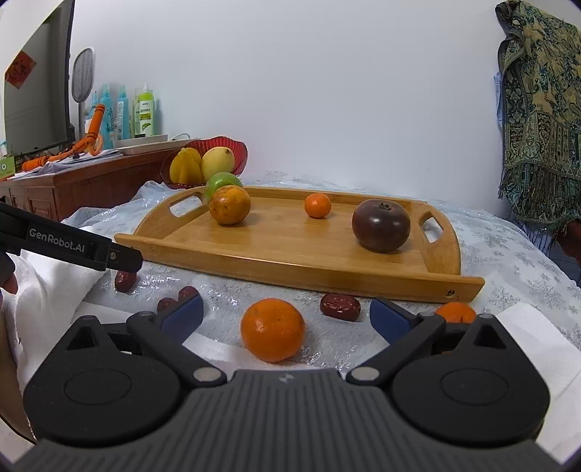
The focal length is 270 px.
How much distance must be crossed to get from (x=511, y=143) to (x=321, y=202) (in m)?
0.594

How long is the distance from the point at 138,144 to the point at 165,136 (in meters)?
0.088

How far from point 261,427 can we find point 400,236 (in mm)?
252

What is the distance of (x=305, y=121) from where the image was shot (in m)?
0.718

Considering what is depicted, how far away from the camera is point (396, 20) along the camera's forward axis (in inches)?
20.69

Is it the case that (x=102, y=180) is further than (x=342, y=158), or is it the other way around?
(x=342, y=158)

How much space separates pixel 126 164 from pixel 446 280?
0.630 meters

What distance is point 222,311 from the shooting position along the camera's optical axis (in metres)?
0.204

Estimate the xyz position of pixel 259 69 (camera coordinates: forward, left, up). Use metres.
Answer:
(0.699, 0.087, 0.484)

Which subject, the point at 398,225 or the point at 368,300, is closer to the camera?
the point at 368,300

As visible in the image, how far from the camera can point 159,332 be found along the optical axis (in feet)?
0.242

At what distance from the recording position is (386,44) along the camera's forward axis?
0.565 meters

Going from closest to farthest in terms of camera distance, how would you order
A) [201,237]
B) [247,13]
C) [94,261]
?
[94,261], [201,237], [247,13]

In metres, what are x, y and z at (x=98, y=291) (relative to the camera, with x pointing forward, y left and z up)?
(0.215, 0.188, -0.059)

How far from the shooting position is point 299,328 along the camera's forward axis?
0.514 ft

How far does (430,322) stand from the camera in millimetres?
81

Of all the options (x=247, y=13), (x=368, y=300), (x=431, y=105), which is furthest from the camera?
(x=247, y=13)

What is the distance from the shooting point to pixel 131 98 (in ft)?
2.463

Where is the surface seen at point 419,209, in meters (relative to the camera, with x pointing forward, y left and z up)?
(0.354, -0.189, 0.032)

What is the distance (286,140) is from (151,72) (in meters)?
0.616

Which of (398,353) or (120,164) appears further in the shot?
(120,164)

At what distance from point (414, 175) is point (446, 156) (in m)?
0.110

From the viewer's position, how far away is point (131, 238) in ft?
0.860
